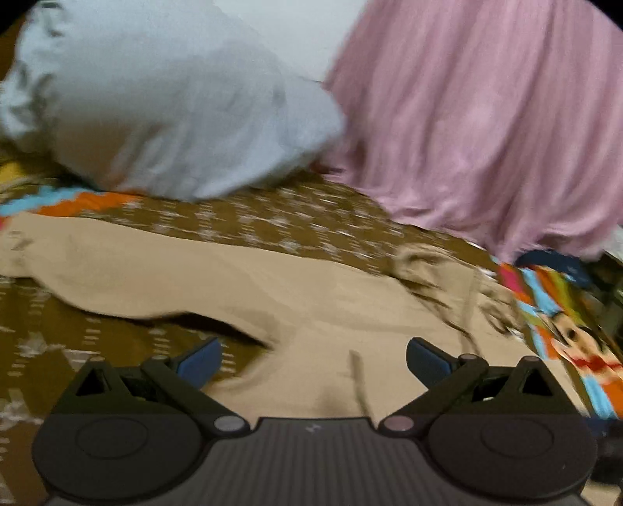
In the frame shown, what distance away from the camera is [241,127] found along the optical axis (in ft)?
1.83

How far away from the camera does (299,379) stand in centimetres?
24.4

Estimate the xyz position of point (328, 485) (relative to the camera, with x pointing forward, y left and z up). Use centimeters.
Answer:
(4.1, -0.3, -3.8)

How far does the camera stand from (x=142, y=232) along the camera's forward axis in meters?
0.36

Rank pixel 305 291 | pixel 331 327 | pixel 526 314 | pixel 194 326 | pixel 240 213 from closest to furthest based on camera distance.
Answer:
1. pixel 194 326
2. pixel 331 327
3. pixel 305 291
4. pixel 240 213
5. pixel 526 314

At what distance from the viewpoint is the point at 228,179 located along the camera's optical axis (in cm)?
55.3

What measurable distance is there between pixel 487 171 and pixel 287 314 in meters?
1.08

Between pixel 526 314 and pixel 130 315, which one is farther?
pixel 526 314

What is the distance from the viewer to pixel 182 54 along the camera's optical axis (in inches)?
14.36

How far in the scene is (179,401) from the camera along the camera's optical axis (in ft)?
0.22

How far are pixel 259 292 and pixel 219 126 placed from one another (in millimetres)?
378

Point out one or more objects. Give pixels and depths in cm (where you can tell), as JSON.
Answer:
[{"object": "pink curtain", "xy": [486, 116], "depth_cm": 83.8}, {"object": "brown patterned bedsheet", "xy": [272, 222], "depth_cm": 54.0}, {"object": "large beige garment", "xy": [241, 272], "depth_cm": 36.0}, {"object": "colourful cartoon-print cloth", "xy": [564, 318]}, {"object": "big pale blue-grey pillow", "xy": [155, 109], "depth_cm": 37.7}]

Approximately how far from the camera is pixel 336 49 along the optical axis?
102.4 centimetres

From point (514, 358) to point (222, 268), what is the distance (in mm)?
473

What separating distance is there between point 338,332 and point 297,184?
0.61 meters

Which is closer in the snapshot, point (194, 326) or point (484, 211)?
point (194, 326)

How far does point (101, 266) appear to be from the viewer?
257mm

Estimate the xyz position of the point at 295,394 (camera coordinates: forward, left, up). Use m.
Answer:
(0.227, 0.015, -0.105)
